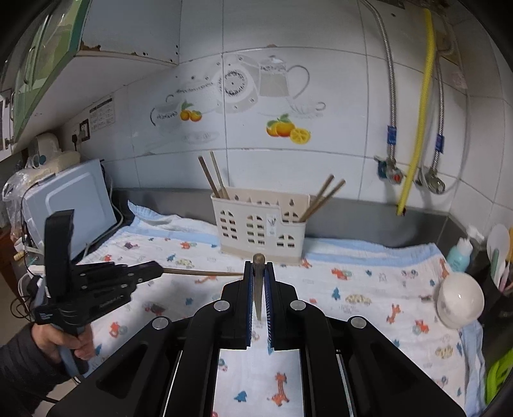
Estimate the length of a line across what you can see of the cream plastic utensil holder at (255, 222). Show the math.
Actual span ≈ 18.5 cm
Opposite edges: (216, 220), (304, 230)
Apparent span = sqrt((304 - 216)^2 + (230 - 220)^2) = 89 px
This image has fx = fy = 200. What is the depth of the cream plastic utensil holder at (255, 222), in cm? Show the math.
Depth = focal length * actual span / apparent span = 200 * 18.5 / 89 = 41.6 cm
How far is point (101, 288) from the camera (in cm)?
14.9
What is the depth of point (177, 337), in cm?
6.1
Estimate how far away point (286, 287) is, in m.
0.10
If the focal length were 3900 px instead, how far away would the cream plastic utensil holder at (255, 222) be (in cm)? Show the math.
Depth = focal length * actual span / apparent span = 3900 * 18.5 / 89 = 810.7 cm
